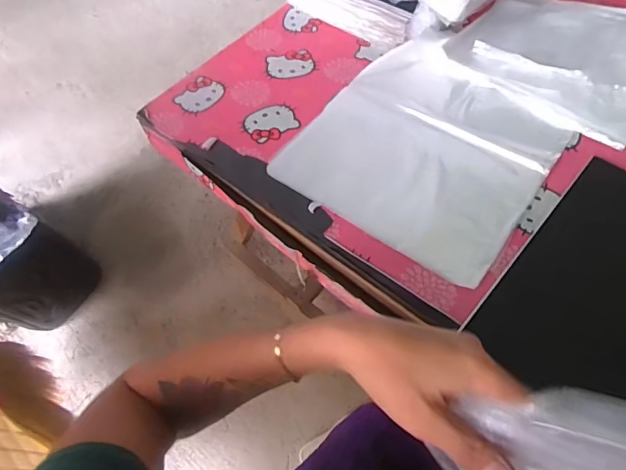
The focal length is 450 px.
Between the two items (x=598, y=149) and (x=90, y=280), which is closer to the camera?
(x=598, y=149)

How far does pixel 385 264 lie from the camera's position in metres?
0.566

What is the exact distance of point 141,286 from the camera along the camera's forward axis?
156.0 centimetres

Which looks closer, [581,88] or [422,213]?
[422,213]

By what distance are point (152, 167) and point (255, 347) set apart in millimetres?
1639

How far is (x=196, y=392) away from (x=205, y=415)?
0.140 feet

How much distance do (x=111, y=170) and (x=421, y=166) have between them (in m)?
1.558

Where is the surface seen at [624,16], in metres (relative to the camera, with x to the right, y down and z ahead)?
(0.496, -0.349, 0.724)

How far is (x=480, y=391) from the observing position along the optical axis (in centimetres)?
28.0

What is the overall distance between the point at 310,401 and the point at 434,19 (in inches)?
40.69

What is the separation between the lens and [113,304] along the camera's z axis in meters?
1.518

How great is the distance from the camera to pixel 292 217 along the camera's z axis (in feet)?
2.006

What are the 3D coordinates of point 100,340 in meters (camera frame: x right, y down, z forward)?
(-0.698, 0.346, 1.481)

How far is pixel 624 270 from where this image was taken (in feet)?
1.772

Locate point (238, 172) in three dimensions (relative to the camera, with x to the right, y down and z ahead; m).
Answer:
(-0.108, -0.091, 0.656)

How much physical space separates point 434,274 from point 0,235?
50.16 inches

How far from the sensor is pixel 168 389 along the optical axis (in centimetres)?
36.8

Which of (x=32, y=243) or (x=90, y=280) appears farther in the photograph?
(x=90, y=280)

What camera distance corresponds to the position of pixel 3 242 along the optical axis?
1258 mm

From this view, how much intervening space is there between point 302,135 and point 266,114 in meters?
0.079

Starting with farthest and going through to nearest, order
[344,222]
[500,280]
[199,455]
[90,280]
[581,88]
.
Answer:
1. [90,280]
2. [199,455]
3. [581,88]
4. [344,222]
5. [500,280]

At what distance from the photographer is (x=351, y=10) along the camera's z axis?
779 mm

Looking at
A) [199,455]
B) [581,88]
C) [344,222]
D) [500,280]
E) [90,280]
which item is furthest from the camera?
[90,280]
